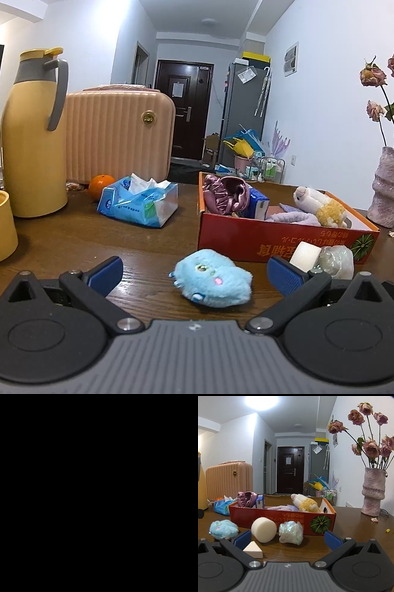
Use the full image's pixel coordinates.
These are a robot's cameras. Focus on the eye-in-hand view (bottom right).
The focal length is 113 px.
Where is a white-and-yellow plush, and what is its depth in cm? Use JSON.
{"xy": [306, 505], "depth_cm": 35.3}
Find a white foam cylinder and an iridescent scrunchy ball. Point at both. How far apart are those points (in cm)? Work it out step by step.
White foam cylinder: pixel (263, 529), depth ~ 26.0 cm
Iridescent scrunchy ball: pixel (291, 532), depth ~ 25.3 cm
Difference across the image ~ 6.7 cm
Depth difference = 26.0 - 25.3 = 0.7 cm
Distance = sqrt(difference across the image**2 + depth difference**2) = sqrt(6.7**2 + 0.7**2) = 6.7 cm
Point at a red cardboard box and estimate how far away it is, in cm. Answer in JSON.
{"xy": [272, 516], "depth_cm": 31.1}
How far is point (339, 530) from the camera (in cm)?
34.1
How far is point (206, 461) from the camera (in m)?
2.838
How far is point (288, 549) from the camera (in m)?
0.252
